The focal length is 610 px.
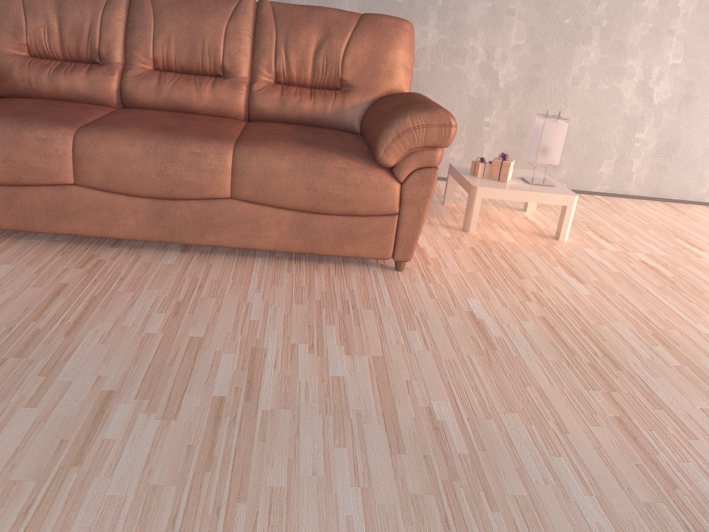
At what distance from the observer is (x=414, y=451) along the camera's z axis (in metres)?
1.42

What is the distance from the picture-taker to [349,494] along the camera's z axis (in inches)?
50.0

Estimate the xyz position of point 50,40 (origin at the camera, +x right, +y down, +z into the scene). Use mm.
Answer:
(-1330, -985, 2685)

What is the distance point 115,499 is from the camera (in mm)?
1185

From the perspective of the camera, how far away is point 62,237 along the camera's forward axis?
7.90 ft

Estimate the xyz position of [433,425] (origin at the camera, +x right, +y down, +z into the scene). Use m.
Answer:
(0.20, 0.40, 1.53)

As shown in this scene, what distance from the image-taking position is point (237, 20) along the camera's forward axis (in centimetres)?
276

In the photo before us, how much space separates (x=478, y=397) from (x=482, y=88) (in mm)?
2746

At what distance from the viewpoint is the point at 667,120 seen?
4.09 meters

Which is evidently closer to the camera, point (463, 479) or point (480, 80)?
point (463, 479)

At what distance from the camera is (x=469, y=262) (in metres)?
2.67

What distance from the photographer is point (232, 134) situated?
241cm

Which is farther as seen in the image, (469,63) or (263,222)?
(469,63)

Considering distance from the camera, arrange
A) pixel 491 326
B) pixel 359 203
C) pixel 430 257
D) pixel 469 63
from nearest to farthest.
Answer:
1. pixel 491 326
2. pixel 359 203
3. pixel 430 257
4. pixel 469 63

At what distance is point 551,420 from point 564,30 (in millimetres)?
3015

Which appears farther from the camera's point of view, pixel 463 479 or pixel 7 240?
pixel 7 240

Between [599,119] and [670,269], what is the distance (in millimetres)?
1532

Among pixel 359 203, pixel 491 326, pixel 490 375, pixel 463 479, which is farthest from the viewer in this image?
pixel 359 203

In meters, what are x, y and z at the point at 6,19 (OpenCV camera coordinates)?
(-1.50, -1.06, 2.64)

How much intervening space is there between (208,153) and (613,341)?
1564 mm

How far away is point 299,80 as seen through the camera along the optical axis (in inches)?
112

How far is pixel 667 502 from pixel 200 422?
3.50 ft

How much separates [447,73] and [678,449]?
2.87m
